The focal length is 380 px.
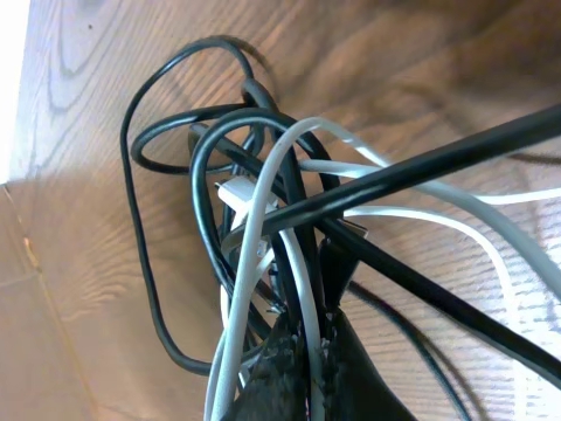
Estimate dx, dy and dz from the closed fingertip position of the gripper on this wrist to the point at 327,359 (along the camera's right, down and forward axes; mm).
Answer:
(4, -6, -24)

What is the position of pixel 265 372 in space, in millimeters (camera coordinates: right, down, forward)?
(-3, 30, 71)

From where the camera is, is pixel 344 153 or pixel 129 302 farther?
pixel 129 302

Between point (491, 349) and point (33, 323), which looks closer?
point (491, 349)

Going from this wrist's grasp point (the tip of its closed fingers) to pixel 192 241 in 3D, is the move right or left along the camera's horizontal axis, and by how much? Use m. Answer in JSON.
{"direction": "left", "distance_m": 0.078}

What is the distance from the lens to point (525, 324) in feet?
0.474

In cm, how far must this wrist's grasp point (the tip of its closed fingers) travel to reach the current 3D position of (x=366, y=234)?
9.7

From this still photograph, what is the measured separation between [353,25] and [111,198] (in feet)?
1.144

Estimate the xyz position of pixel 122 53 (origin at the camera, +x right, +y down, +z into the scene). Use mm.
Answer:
(-130, -130, 318)

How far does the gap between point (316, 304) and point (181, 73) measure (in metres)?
0.224

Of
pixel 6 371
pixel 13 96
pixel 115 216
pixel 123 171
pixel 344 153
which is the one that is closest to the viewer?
pixel 344 153

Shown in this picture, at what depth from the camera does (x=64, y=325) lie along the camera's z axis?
0.841 metres

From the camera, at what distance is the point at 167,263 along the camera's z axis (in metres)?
0.371

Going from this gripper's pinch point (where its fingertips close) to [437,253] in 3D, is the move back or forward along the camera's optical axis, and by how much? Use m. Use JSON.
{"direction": "forward", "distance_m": 0.069}

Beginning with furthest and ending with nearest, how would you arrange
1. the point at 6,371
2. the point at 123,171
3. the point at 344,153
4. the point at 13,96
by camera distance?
1. the point at 6,371
2. the point at 13,96
3. the point at 123,171
4. the point at 344,153

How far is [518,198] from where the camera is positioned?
0.134 meters

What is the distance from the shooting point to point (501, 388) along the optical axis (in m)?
0.160

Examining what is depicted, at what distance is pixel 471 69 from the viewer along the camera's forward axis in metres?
0.133

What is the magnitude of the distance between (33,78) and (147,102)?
1.010 ft

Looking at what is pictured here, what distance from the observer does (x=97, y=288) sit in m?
0.570

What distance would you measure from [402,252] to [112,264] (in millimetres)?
414

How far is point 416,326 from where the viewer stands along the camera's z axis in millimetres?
183

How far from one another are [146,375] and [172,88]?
1.355ft

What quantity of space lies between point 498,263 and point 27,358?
955mm

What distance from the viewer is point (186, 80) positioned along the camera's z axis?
263 millimetres

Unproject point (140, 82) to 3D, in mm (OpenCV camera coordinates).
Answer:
(-112, -103, 310)

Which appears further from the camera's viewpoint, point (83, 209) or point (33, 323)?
point (33, 323)
